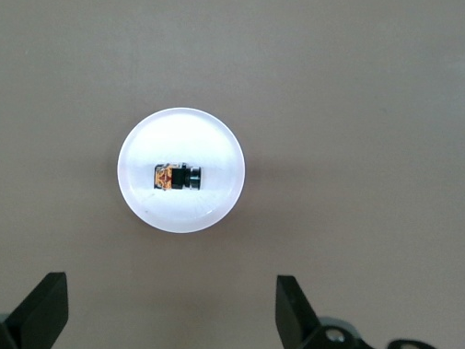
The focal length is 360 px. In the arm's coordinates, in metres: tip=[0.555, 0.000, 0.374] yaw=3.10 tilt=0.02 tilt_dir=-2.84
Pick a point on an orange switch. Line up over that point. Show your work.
Orange switch: at (177, 177)
Going straight down, the gripper lands at: (183, 170)
Gap right in the image ≈ -0.010 m
Gap up in the image ≈ -0.010 m
Image right, in the arm's axes = (cos(yaw), sin(yaw)) = (cos(3.10), sin(3.10)) = (-0.999, 0.042)
Image up, in the arm's axes = (-sin(yaw), cos(yaw)) = (-0.042, -0.999)
Move = gap right * image right + gap up * image up = -0.010 * (-0.999, 0.042) + (-0.010) * (-0.042, -0.999) = (0.010, 0.010) m
New position = tip + move = (0.555, 0.000) + (0.010, 0.010) = (0.565, 0.010) m
Distance to move = sqrt(0.010^2 + 0.010^2) = 0.014 m
Lined up already (within 0.02 m)? 0.014 < 0.02, so yes
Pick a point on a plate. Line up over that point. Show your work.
Plate: at (177, 135)
Going straight down, the gripper lands at: (183, 170)
Gap right in the image ≈ -0.009 m
Gap up in the image ≈ 0.047 m
Image right, in the arm's axes = (cos(yaw), sin(yaw)) = (cos(3.10), sin(3.10)) = (-0.999, 0.042)
Image up, in the arm's axes = (-sin(yaw), cos(yaw)) = (-0.042, -0.999)
Move = gap right * image right + gap up * image up = -0.009 * (-0.999, 0.042) + 0.047 * (-0.042, -0.999) = (0.007, -0.047) m
New position = tip + move = (0.555, 0.000) + (0.007, -0.047) = (0.562, -0.047) m
Distance to move = sqrt(0.007^2 + (-0.047)^2) = 0.048 m
Lined up already (within 0.02 m)? 0.048 >= 0.02, so no
